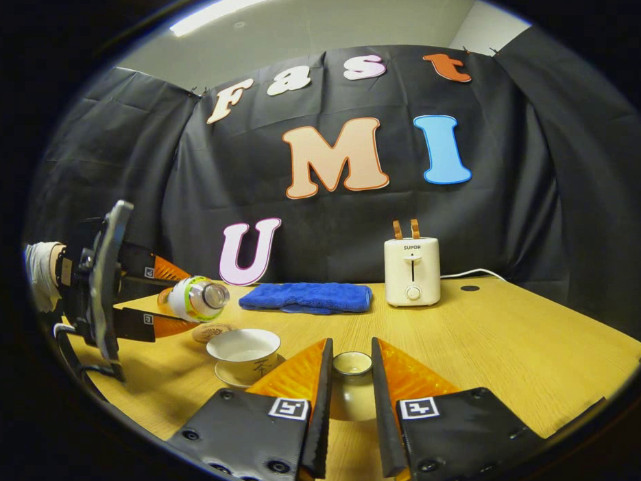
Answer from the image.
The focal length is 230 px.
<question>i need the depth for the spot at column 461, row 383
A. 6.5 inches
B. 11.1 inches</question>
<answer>A.</answer>
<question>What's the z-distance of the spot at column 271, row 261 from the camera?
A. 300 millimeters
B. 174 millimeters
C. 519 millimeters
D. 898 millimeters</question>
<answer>D.</answer>
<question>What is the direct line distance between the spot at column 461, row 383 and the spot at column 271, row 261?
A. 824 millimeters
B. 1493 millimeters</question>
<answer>A.</answer>
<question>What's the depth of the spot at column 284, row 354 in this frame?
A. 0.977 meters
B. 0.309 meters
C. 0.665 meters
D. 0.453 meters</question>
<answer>B.</answer>
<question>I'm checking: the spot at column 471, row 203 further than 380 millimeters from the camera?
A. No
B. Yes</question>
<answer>B.</answer>
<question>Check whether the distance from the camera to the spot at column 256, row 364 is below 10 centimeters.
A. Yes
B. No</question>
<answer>B.</answer>
